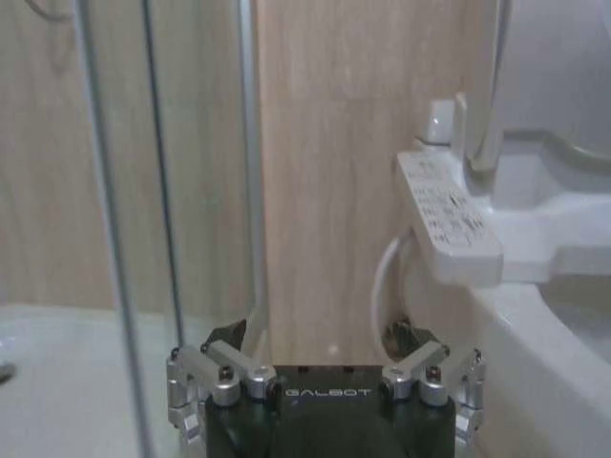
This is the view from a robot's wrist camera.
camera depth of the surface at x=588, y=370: 268 millimeters.
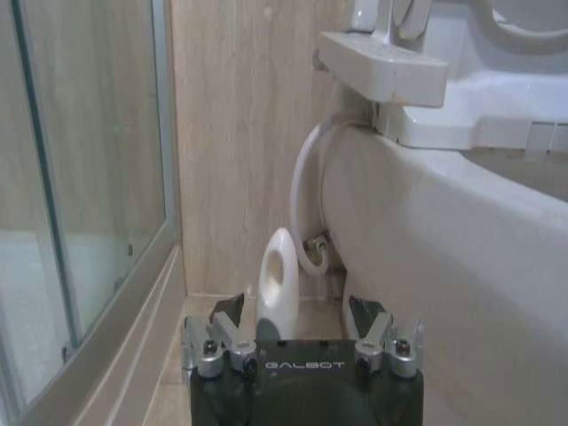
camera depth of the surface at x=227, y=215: 704 millimeters.
